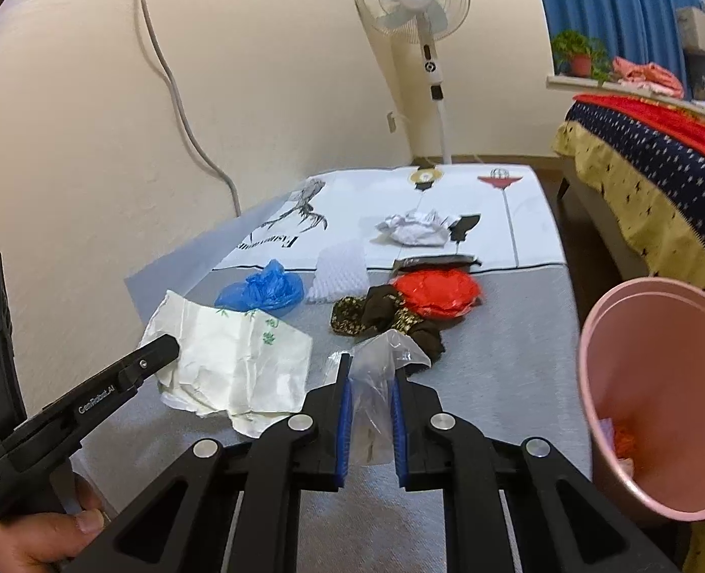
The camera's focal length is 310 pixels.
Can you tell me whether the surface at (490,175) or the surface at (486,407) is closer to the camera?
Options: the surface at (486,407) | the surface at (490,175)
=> the surface at (486,407)
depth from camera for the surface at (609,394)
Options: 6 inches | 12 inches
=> 12 inches
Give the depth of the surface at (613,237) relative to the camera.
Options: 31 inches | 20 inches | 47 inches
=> 20 inches
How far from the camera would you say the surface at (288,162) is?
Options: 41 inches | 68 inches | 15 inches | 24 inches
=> 24 inches
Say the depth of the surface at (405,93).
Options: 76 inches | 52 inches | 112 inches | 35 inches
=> 52 inches
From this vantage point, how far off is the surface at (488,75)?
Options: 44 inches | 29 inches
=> 44 inches
